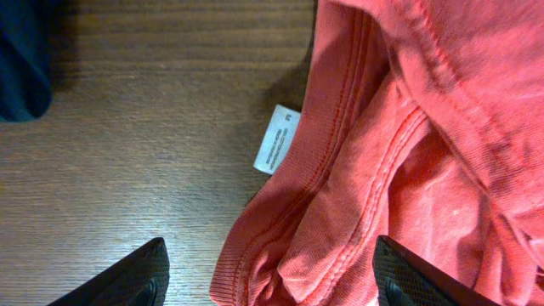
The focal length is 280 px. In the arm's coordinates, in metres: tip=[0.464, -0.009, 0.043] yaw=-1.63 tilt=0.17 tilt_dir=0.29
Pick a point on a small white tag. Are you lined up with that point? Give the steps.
Small white tag: pixel (274, 145)
Going straight down, the gripper lands at: (276, 205)
Gap right in the picture ≈ -0.001 m
Gap up in the picture ≈ 0.025 m
Picture right, in the arm's axes = (cos(yaw), sin(yaw)) = (cos(-1.63), sin(-1.63)) = (-0.059, -0.998)
Picture up, in the arm's axes = (-sin(yaw), cos(yaw)) = (0.998, -0.059)
Move = gap right × picture right + gap up × picture up = -0.001 × (-0.059, -0.998) + 0.025 × (0.998, -0.059) = (0.025, 0.000) m
Goal = tip + move = (0.464, -0.009) + (0.025, 0.000) = (0.489, -0.009) m
Length of the move = √(0.025² + 0.000²) = 0.025 m
Lined up (within 0.02 m)? 0.025 ≥ 0.02, so no
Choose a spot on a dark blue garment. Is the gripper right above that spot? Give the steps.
Dark blue garment: pixel (25, 85)
Going straight down, the gripper lands at: (276, 205)
Gap right in the picture ≈ -0.102 m
Gap up in the picture ≈ 0.054 m
Picture right, in the arm's axes = (cos(yaw), sin(yaw)) = (cos(-1.63), sin(-1.63)) = (-0.059, -0.998)
Picture up, in the arm's axes = (-sin(yaw), cos(yaw)) = (0.998, -0.059)
Move = gap right × picture right + gap up × picture up = -0.102 × (-0.059, -0.998) + 0.054 × (0.998, -0.059) = (0.060, 0.099) m
Goal = tip + move = (0.464, -0.009) + (0.060, 0.099) = (0.524, 0.090) m
Length of the move = √(0.060² + 0.099²) = 0.116 m
Lined up (within 0.02 m)? 0.116 ≥ 0.02, so no
